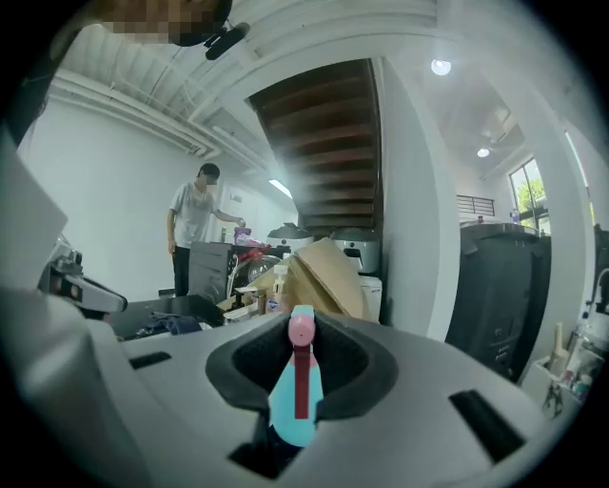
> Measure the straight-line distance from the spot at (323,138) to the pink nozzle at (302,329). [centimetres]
174.1 centimetres
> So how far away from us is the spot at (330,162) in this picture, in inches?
61.0 inches
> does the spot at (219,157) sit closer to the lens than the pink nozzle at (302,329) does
no
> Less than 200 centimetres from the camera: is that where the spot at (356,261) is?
yes
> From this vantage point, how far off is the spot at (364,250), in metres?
1.255 metres
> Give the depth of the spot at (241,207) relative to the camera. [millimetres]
2666 millimetres
